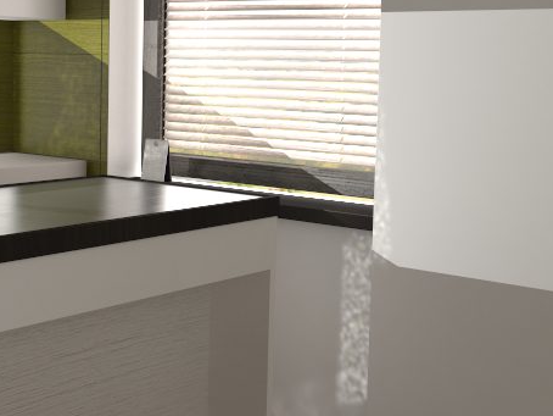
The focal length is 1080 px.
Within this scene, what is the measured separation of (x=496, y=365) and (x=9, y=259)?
156cm

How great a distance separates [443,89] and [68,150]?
1.71 metres

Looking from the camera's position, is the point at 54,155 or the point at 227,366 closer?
the point at 227,366

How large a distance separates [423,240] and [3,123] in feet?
6.53

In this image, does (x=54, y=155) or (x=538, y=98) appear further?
(x=54, y=155)

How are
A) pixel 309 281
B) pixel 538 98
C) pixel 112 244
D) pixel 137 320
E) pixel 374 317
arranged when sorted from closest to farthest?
pixel 112 244
pixel 137 320
pixel 538 98
pixel 374 317
pixel 309 281

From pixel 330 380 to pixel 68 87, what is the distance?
5.12 feet

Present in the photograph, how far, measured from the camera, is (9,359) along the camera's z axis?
246cm

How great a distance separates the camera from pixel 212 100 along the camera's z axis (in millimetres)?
4055

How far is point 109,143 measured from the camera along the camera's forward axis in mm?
4130

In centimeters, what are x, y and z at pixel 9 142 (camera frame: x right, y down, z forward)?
(-112, -27, 443)

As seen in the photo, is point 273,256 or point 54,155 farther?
point 54,155

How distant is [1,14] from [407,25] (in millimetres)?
1582

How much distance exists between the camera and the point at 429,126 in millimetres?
3192

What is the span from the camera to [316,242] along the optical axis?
11.8 ft

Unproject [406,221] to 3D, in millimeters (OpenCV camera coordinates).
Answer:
(384, 38, 3268)

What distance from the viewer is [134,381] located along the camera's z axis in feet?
9.24

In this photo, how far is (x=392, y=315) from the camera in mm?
3327

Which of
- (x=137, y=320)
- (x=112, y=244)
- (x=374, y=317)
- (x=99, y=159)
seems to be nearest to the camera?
(x=112, y=244)

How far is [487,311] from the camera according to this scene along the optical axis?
10.3 ft

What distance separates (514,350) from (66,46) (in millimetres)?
2122

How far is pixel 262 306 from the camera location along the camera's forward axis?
293 cm

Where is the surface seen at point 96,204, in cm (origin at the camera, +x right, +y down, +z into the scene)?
(-45, -1, 266)
